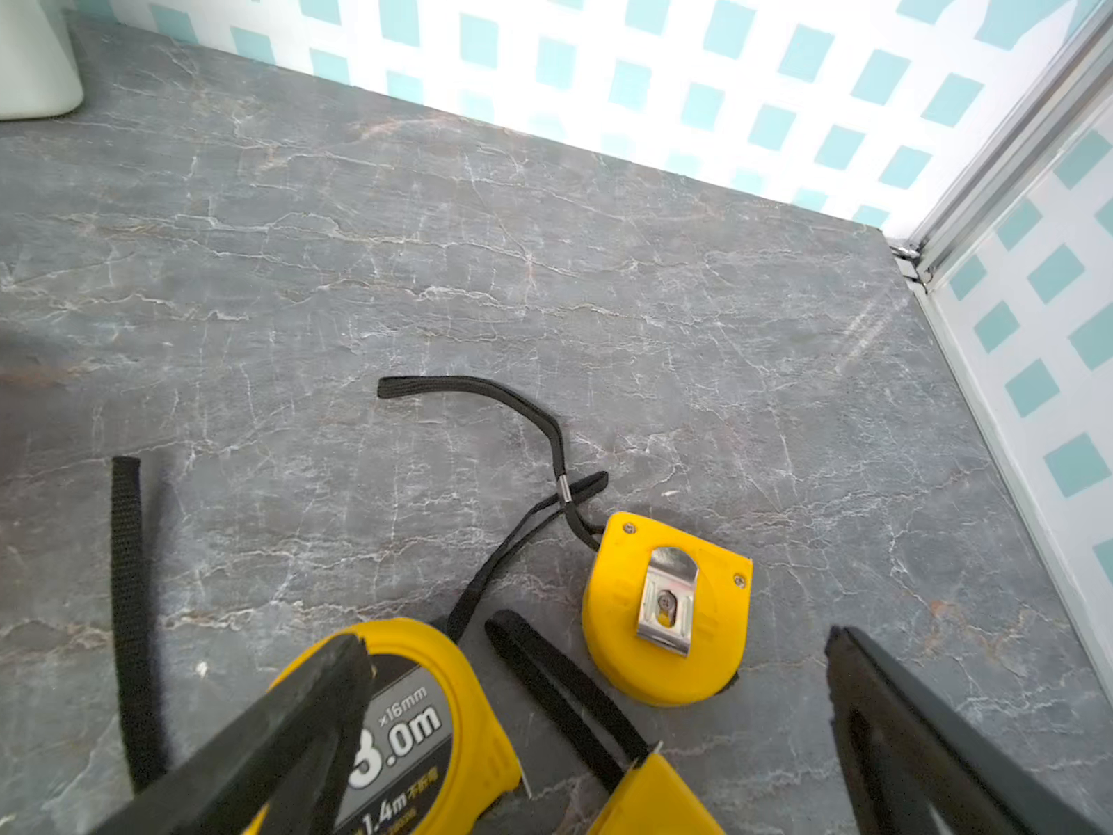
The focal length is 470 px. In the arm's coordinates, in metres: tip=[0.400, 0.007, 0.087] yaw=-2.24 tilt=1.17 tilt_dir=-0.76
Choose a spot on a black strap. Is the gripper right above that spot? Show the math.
Black strap: at (526, 650)
Spot straight below the gripper: (546, 728)
Offset right in the picture ≈ -0.009 m
Offset up in the picture ≈ 0.021 m
Picture right, in the arm's axes = (cos(yaw), sin(yaw)) = (cos(-2.24), sin(-2.24)) = (-0.620, -0.784)
Picture up, in the arm's axes = (-sin(yaw), cos(yaw)) = (0.784, -0.620)
Move = offset right * picture right + offset up * picture up = -0.009 * (-0.620, -0.784) + 0.021 * (0.784, -0.620) = (0.022, -0.006) m
New position = tip + move = (0.400, 0.007) + (0.022, -0.006) = (0.422, 0.001) m
Distance to move = sqrt(0.022^2 + (-0.006)^2) = 0.023 m
Lined up (within 0.02 m)? 0.023 >= 0.02, so no
